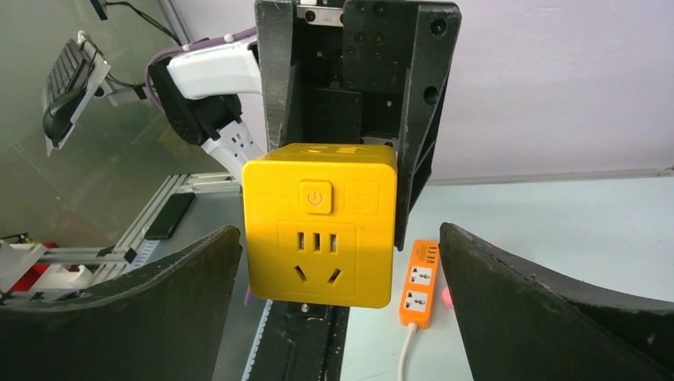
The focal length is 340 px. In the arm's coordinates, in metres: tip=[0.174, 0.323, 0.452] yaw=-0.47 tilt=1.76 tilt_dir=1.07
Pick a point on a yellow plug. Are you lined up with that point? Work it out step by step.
Yellow plug: pixel (319, 186)
Spot straight below the gripper: (338, 231)
Offset right in the image ~ -0.002 m
Offset up in the image ~ -0.007 m (measured parallel to the ground, though from here the point appears above the landing spot)
Image right, in the arm's axes = (cos(yaw), sin(yaw)) = (cos(-0.47), sin(-0.47)) = (0.892, -0.453)
Image up, in the arm's axes = (-sin(yaw), cos(yaw)) = (0.453, 0.892)
Move = offset right * image right + offset up * image up = -0.002 * (0.892, -0.453) + (-0.007) * (0.453, 0.892) = (-0.005, -0.005) m
New position = tip + move = (0.174, 0.323) + (-0.005, -0.005) = (0.169, 0.318) m
Distance to move = sqrt((-0.005)**2 + (-0.005)**2) = 0.007 m
Lined up (within 0.02 m)? 0.007 < 0.02, so yes
